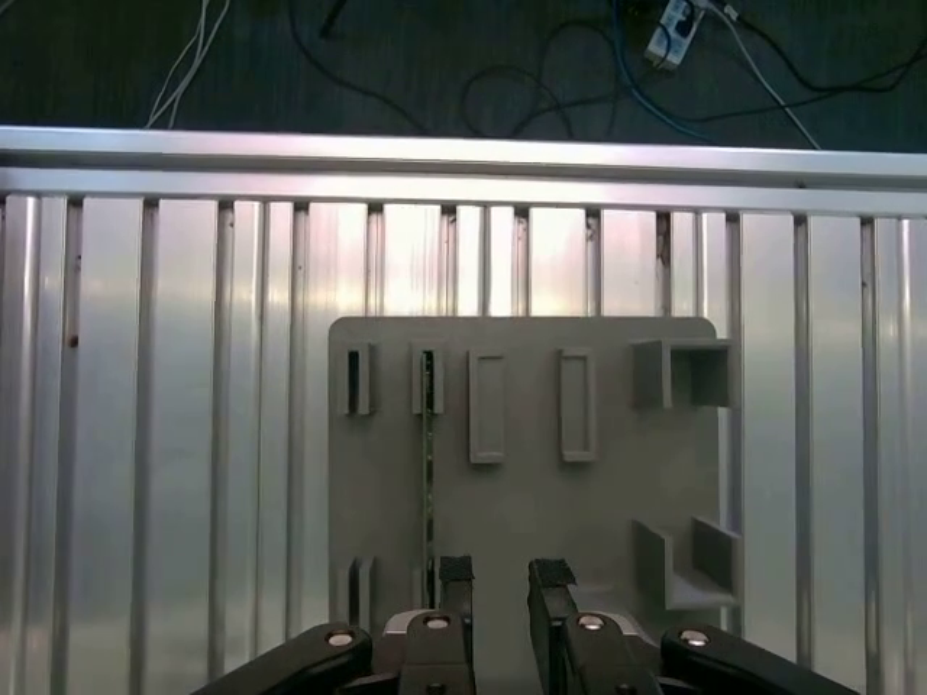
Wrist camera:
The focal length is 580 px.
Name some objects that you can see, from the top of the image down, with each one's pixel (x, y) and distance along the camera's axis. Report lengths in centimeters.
1. white power strip: [674, 23]; 116.4 cm
2. white cable: [203, 42]; 113.9 cm
3. gray plastic fixture board: [504, 445]; 29.8 cm

